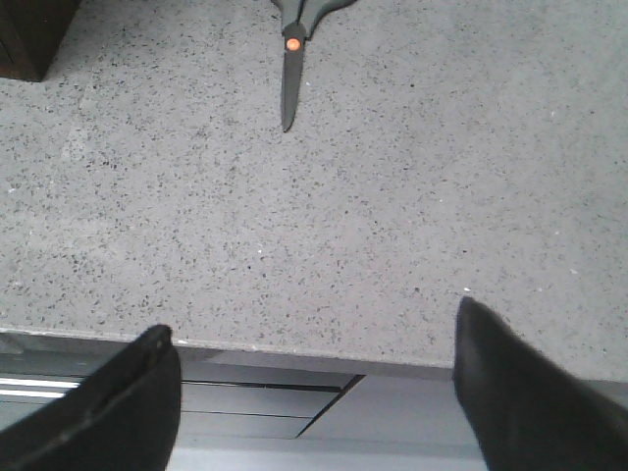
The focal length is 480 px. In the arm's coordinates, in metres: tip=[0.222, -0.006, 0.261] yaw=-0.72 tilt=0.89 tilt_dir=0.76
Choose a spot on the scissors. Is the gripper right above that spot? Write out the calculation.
Scissors: pixel (295, 24)
Going straight down, the gripper lands at: (291, 438)
Error right in the picture ≈ -0.001 m
Error up in the picture ≈ 0.301 m
Picture right, in the arm's axes = (cos(yaw), sin(yaw)) = (cos(-0.72), sin(-0.72)) = (0.752, -0.659)
Picture up, in the arm's axes = (-sin(yaw), cos(yaw)) = (0.659, 0.752)
Move = error right * picture right + error up * picture up = -0.001 * (0.752, -0.659) + 0.301 * (0.659, 0.752) = (0.198, 0.227) m
New position = tip + move = (0.222, -0.006) + (0.198, 0.227) = (0.420, 0.221) m
Distance to move = sqrt(0.198^2 + 0.227^2) = 0.301 m
Lined up (within 0.02 m)? 0.301 >= 0.02, so no
